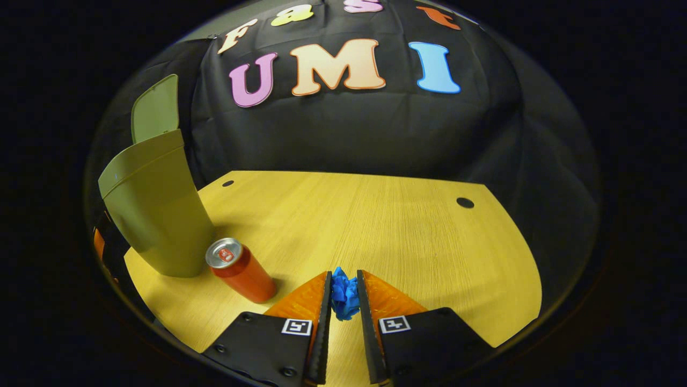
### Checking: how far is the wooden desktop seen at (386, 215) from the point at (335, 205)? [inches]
Approx. 5.0 inches

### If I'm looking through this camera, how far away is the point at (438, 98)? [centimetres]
Approx. 43.7 centimetres

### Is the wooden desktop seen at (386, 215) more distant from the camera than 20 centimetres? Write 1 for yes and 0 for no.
1

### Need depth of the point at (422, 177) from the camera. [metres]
Approx. 0.648 metres

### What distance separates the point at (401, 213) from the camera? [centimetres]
Approx. 38.4 centimetres

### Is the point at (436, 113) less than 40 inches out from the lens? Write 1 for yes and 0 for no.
1

